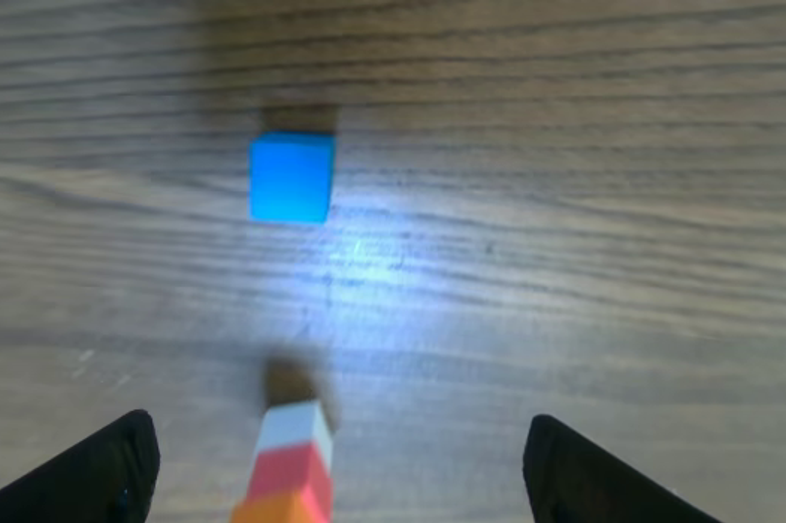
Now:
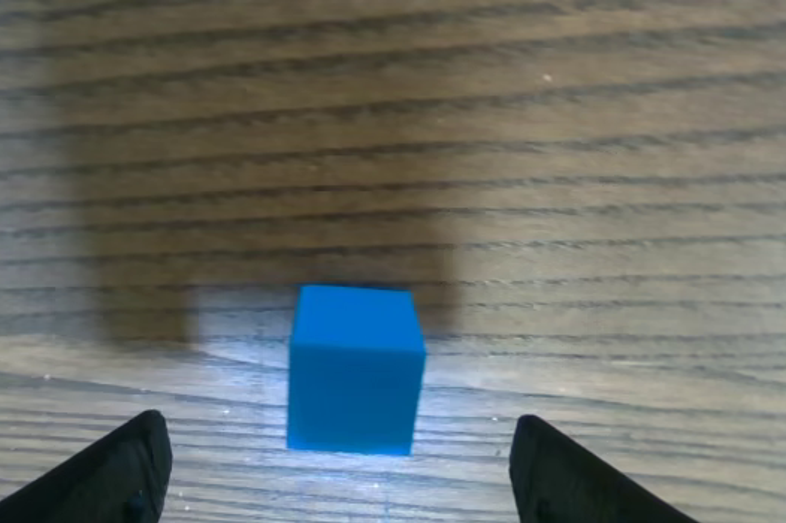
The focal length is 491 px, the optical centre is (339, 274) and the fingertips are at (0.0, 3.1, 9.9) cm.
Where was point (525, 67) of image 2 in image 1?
out of view
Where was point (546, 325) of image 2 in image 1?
[423, 161]
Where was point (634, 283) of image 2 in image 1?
[480, 132]
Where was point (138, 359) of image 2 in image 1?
[163, 188]
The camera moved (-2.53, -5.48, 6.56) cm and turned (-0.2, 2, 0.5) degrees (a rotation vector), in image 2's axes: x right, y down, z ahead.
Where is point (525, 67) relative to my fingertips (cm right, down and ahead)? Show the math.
In image 1: out of view, so can't triangulate
Estimated depth ≈ 9.9 cm
Right of the camera = (x - centre x) × depth / focal length = (525 - 339) × 9.9 / 491 = 3.8 cm
Down from the camera = (y - centre y) × depth / focal length = (67 - 274) × 9.9 / 491 = -4.2 cm
Offset = (right, down, depth) - fingertips = (3.8, -4.2, 9.9) - (0.0, 3.1, 9.9) = (3.8, -7.3, 0.0) cm
Is that point where the fingertips would close? no
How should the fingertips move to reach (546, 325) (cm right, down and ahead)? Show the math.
In image 1: (423, 161)
Lens distortion: small
With the camera's turn undone = (423, 161) rotated by (0.2, -2, -0.5) degrees = (405, 159)
Disparity in y = 159 - 325 = -166 px
Pixels from centre = 159 - 274 = -115 px
Depth = (focal length × move down - pixels from centre × move ahead) / disparity = (491 × (-5.48) - (-115) × 6.56) / (-166) = (-2690.68 - (-754.4)) / (-166) = -1936.28 / (-166) = 11.7 cm
Right of the camera = (x - centre x) × depth / focal length = (546 - 339) × 11.7 / 491 = 4.9 cm
Down from the camera = (y - centre y) × depth / focal length = (325 - 274) × 11.7 / 491 = 1.2 cm
Offset = (right, down, depth) - fingertips = (4.9, 1.2, 11.7) - (0.0, 3.1, 9.9) = (4.9, -1.9, 1.8) cm
Is that point where the fingertips would close? no
